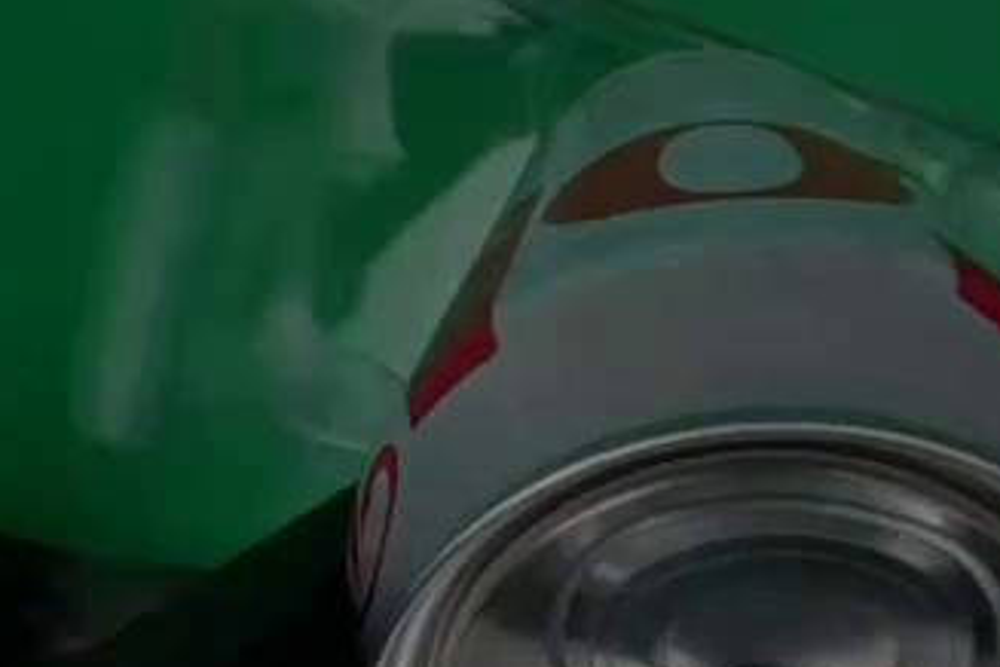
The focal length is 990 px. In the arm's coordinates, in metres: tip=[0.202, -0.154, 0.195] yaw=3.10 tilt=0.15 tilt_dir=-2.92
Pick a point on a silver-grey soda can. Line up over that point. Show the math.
Silver-grey soda can: at (759, 561)
Going straight down, the gripper lands at: (704, 513)
Offset right in the picture ~ -0.004 m
Offset up in the picture ~ 0.014 m (as if seen from straight overhead; perspective puts the point's pixel below the landing spot)
Picture right, in the arm's axes = (cos(yaw), sin(yaw)) = (cos(3.10), sin(3.10)) = (-0.999, 0.042)
Picture up, in the arm's axes = (-sin(yaw), cos(yaw)) = (-0.042, -0.999)
Move = offset right * picture right + offset up * picture up = -0.004 * (-0.999, 0.042) + 0.014 * (-0.042, -0.999) = (0.003, -0.014) m
Target = tip + move = (0.202, -0.154) + (0.003, -0.014) = (0.205, -0.168) m
Length of the move = sqrt(0.003**2 + (-0.014)**2) = 0.014 m
Lined up to begin with (within 0.02 m)? 0.014 < 0.02, so yes
